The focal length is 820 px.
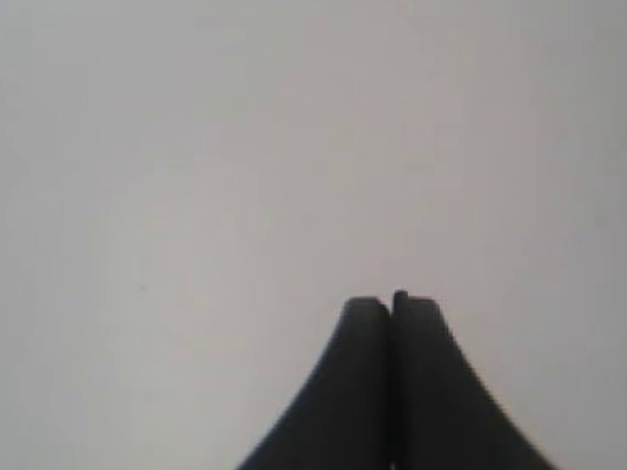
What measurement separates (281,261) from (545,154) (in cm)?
11.7

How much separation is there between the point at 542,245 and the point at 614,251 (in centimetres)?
2.8

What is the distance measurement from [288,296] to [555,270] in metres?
0.107

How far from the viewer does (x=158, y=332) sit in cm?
34.6

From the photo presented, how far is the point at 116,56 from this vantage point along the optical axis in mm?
369

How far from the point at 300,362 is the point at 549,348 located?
0.319ft

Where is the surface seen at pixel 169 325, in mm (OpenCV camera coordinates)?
(-58, 36, 346)

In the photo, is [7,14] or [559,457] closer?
[559,457]

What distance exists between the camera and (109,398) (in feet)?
1.131

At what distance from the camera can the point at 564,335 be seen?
0.318 metres

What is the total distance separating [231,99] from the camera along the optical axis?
1.171 feet

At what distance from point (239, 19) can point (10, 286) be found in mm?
148

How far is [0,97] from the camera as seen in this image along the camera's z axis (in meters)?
0.375

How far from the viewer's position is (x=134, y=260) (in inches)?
13.89

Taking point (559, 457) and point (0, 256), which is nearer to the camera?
point (559, 457)

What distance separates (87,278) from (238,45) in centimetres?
11.7

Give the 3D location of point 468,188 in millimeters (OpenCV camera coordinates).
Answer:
(64, -19, 333)

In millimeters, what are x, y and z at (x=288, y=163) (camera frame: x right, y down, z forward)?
(-11, -30, 348)

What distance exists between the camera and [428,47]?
1.134ft

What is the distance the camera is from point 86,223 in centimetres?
35.9
